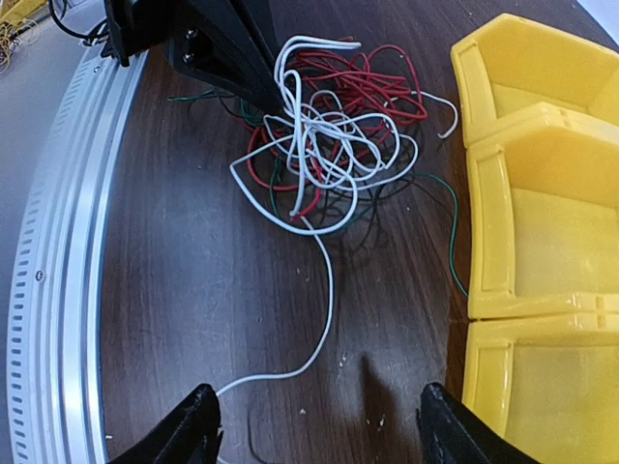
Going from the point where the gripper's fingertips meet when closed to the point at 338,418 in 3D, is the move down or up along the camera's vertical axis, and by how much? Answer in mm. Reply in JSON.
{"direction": "down", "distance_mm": 62}

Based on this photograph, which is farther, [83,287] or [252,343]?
[83,287]

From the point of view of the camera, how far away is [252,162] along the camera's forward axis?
0.830ft

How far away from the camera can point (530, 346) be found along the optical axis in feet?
0.594

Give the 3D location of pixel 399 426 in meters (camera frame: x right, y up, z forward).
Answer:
(0.053, -0.122, 0.174)

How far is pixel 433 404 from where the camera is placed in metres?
0.084

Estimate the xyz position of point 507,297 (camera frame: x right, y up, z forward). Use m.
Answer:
(0.103, -0.036, 0.153)

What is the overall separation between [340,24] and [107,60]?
0.306 meters

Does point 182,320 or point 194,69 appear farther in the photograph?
point 182,320

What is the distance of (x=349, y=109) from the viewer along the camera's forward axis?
10.21 inches

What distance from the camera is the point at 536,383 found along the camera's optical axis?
0.562 ft

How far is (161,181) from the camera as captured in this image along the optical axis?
25.5 centimetres

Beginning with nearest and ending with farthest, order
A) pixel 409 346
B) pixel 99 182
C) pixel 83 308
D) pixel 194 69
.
pixel 194 69 → pixel 409 346 → pixel 83 308 → pixel 99 182

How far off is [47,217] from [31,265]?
2.01 inches

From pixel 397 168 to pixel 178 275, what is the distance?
0.593ft

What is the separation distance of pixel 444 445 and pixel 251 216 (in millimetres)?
195

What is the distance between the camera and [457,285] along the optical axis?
0.672ft

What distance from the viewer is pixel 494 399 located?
5.42 inches

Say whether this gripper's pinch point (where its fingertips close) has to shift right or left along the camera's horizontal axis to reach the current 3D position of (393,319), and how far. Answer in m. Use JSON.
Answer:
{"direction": "right", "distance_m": 0.049}

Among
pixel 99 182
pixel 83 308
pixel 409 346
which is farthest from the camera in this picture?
pixel 99 182

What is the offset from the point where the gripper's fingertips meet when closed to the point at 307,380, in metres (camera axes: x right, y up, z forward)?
(-0.006, -0.039, 0.098)

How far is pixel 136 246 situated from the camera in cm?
23.4

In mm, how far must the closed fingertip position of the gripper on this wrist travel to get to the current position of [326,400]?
106

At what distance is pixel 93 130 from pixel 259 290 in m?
0.262

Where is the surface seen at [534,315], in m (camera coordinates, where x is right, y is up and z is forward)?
(0.111, -0.043, 0.136)

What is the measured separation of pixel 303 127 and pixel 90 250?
213 mm

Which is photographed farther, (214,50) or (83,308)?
(83,308)
